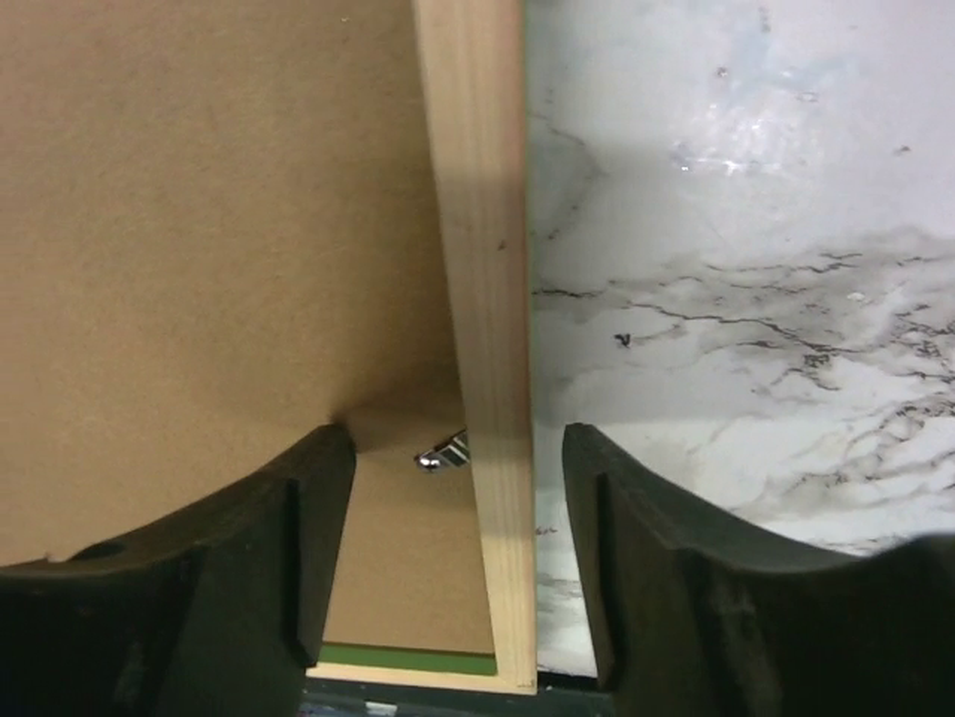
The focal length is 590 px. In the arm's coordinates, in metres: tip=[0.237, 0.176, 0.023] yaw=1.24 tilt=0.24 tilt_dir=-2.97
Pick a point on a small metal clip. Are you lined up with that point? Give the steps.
Small metal clip: pixel (452, 454)
Spot straight below the gripper: (459, 431)
Error right in the picture ≈ -0.002 m
Error up in the picture ≈ -0.009 m
Picture right, in the arm's axes = (cos(yaw), sin(yaw)) = (cos(1.24), sin(1.24)) = (0.325, 0.946)
Picture up, in the arm's axes = (-sin(yaw), cos(yaw)) = (-0.946, 0.325)
Move = error right × picture right + error up × picture up = -0.002 × (0.325, 0.946) + (-0.009) × (-0.946, 0.325) = (0.008, -0.005) m
Target = tip + move = (0.237, 0.176) + (0.008, -0.005) = (0.245, 0.171) m
Distance to move = √(0.008² + (-0.005)²) = 0.009 m
Lined up (within 0.02 m)? 0.009 < 0.02, so yes
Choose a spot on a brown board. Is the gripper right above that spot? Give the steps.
Brown board: pixel (224, 269)
Spot straight below the gripper: (459, 431)
Error right in the picture ≈ -0.049 m
Error up in the picture ≈ 0.047 m
Picture right, in the arm's axes = (cos(yaw), sin(yaw)) = (cos(1.24), sin(1.24)) = (0.325, 0.946)
Picture up, in the arm's axes = (-sin(yaw), cos(yaw)) = (-0.946, 0.325)
Move = error right × picture right + error up × picture up = -0.049 × (0.325, 0.946) + 0.047 × (-0.946, 0.325) = (-0.060, -0.031) m
Target = tip + move = (0.237, 0.176) + (-0.060, -0.031) = (0.177, 0.145) m
Distance to move = √((-0.060)² + (-0.031)²) = 0.068 m
Lined up (within 0.02 m)? 0.068 ≥ 0.02, so no
